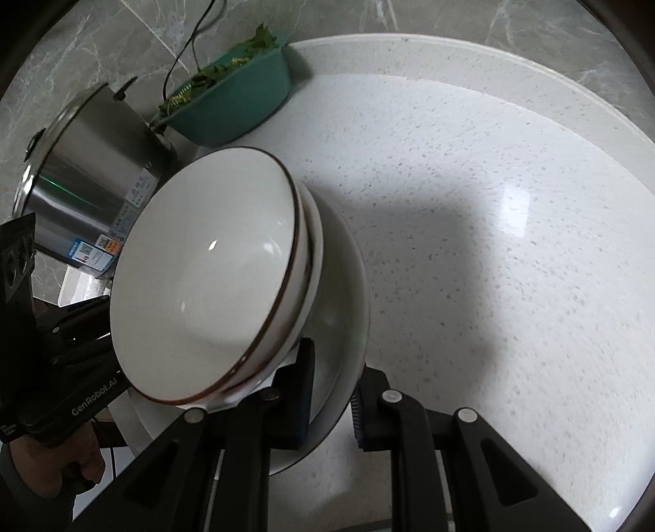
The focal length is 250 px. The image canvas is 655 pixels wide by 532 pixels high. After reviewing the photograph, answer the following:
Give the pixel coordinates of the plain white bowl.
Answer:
(314, 245)

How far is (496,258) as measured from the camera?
13.8cm

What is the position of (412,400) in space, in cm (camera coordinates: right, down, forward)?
(2.8, 3.8, 7.4)

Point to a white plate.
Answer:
[348, 286]

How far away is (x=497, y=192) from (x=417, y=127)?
0.096 meters

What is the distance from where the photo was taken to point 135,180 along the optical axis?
21.0cm

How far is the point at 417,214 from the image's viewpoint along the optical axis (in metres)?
0.165

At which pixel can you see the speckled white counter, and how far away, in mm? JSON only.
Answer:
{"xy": [491, 245], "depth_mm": 141}

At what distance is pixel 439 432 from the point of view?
64mm

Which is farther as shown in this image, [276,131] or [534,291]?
[276,131]

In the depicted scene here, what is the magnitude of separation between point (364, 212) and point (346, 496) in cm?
20.0

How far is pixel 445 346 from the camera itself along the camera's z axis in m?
0.135

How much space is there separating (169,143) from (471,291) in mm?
407

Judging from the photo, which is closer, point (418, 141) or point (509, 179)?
point (509, 179)

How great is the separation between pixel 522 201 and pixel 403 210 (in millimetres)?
97

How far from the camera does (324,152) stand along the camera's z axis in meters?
0.211

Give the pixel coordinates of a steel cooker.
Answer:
[90,172]

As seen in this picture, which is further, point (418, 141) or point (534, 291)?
point (418, 141)

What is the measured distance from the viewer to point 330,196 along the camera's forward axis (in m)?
0.192

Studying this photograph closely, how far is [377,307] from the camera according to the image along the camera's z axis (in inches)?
6.12

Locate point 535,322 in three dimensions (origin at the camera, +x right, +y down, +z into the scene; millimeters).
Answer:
(130, 24, 118)
